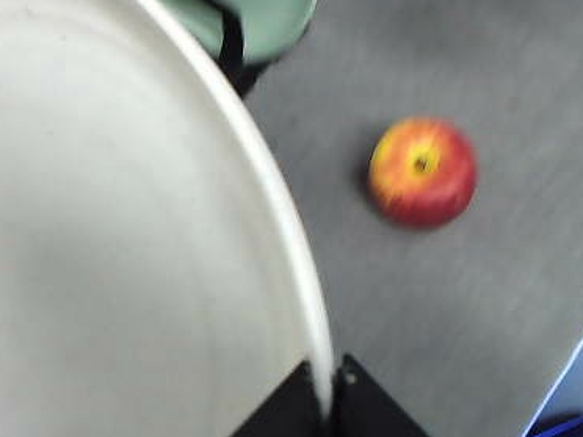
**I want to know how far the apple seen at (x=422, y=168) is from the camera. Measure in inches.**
approx. 18.6 inches

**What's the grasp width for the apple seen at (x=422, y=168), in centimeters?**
approx. 7.2 centimeters

